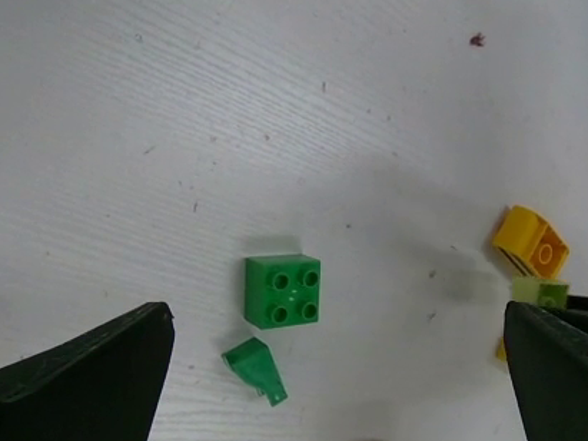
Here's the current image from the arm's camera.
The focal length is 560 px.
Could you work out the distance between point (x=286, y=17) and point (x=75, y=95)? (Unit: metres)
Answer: 0.102 m
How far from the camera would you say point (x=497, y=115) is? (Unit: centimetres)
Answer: 34.5 cm
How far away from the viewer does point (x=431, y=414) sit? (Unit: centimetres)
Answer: 35.0 cm
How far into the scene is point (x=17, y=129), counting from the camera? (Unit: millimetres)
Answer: 225 mm
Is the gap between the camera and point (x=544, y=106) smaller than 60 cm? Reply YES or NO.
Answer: YES
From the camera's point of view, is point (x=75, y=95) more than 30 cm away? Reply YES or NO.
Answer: NO
